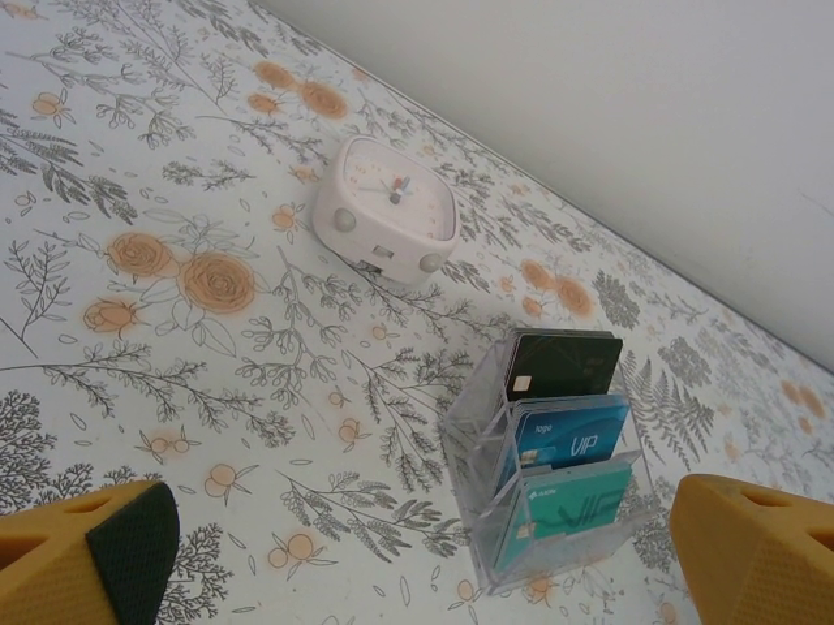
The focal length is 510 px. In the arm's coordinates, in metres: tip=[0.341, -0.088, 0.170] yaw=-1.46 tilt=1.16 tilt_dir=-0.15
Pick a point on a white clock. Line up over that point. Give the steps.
White clock: pixel (386, 210)
Where the gripper would land: (222, 610)
Offset right in the picture ~ 0.045 m
Offset up in the picture ~ 0.218 m
Picture right, in the arm's axes = (cos(yaw), sin(yaw)) = (cos(-1.46), sin(-1.46)) = (0.111, -0.994)
Picture up, in the arm's axes = (-sin(yaw), cos(yaw)) = (0.994, 0.111)
Move = offset right * picture right + offset up * picture up = 0.045 * (0.111, -0.994) + 0.218 * (0.994, 0.111) = (0.222, -0.021) m
New position = tip + move = (0.341, -0.088) + (0.222, -0.021) = (0.563, -0.109) m
Distance to move = sqrt(0.222**2 + (-0.021)**2) = 0.223 m
Lined up already (within 0.02 m)? 0.223 >= 0.02, so no
